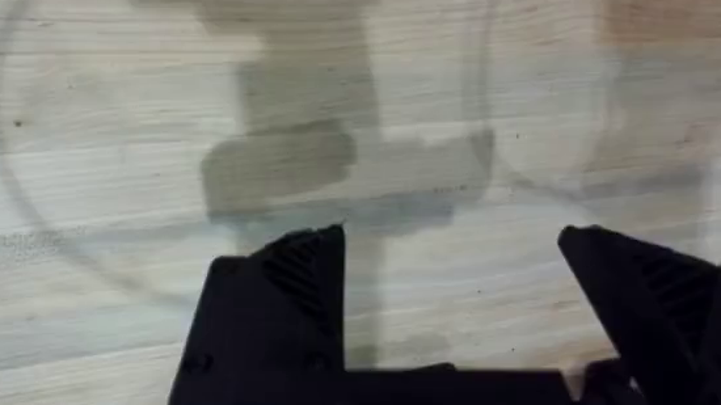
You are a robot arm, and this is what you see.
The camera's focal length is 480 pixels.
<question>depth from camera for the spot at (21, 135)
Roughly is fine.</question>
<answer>Somewhere near 255 millimetres.</answer>
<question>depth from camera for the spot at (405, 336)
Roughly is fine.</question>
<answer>Somewhere near 369 millimetres.</answer>
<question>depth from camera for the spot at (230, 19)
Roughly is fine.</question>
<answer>Somewhere near 262 millimetres.</answer>
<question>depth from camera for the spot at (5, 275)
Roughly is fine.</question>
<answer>Somewhere near 277 millimetres.</answer>
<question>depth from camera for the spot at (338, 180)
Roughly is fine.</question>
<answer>Somewhere near 312 millimetres.</answer>
